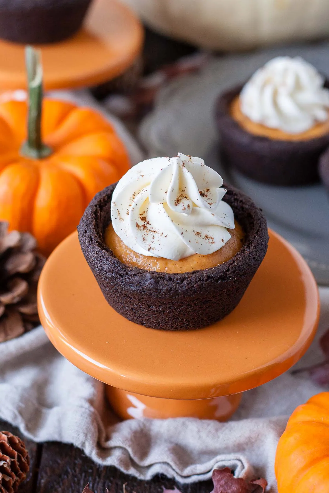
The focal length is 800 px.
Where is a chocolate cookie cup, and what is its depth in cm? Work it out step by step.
Location: (173, 289)
Edges: (92, 271), (255, 272)
Apparent span = √((255 − 92)² + (272 − 271)²) = 163 px
True span ≈ 6.0 cm
Depth = focal length × true span ÷ apparent span = 800 × 6.0 ÷ 163 = 29.4 cm
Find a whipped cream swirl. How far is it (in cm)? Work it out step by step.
Location: (171, 208)
Edges: (112, 201), (233, 216)
Apparent span = √((233 − 112)² + (216 − 201)²) = 122 px
True span ≈ 4.5 cm
Depth = focal length × true span ÷ apparent span = 800 × 4.5 ÷ 122 = 29.5 cm
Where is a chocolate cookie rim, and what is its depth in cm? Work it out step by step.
Location: (166, 278)
Edges: (82, 248), (266, 248)
Apparent span = 266 − 82 = 184 px
True span ≈ 6.7 cm
Depth = focal length × true span ÷ apparent span = 800 × 6.7 ÷ 184 = 29.1 cm
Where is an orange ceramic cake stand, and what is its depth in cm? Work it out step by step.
Location: (182, 354)
Edges: (50, 338), (312, 336)
Apparent span = √((312 − 50)² + (338 − 336)²) = 262 px
True span ≈ 9.9 cm
Depth = focal length × true span ÷ apparent span = 800 × 9.9 ÷ 262 = 30.2 cm
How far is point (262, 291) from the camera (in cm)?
32.1
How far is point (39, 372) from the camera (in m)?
0.35
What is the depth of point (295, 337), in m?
0.30
